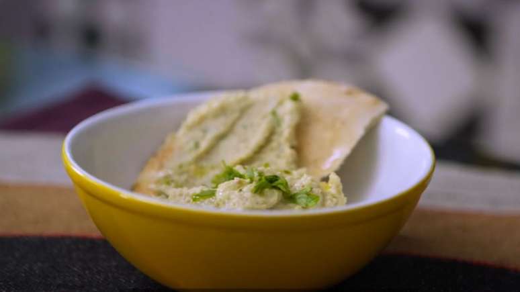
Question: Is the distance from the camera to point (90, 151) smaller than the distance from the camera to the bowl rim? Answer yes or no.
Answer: No.

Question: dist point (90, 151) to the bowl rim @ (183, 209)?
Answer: Approximately 4.5 inches.

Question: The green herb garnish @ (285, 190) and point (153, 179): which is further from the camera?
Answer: Point (153, 179).

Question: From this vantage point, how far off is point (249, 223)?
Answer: Approximately 14.0 inches.

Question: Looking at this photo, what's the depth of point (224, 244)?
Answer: Approximately 14.2 inches.

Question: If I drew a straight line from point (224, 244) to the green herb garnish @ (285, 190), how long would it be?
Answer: Approximately 1.8 inches.

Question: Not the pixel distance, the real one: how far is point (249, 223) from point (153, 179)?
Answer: Approximately 5.2 inches.

